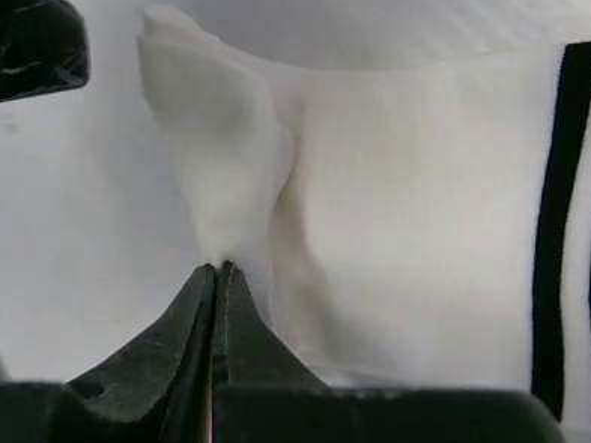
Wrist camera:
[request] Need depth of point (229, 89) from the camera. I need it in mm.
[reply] roughly 155 millimeters
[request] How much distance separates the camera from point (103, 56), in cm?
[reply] roughly 19.7 centimeters
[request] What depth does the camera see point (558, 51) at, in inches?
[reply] roughly 5.1 inches
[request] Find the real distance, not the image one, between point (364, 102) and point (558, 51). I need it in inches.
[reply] roughly 1.8 inches
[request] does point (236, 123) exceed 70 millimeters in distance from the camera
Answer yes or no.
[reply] yes
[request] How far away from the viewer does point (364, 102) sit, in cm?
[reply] roughly 15.2 centimeters
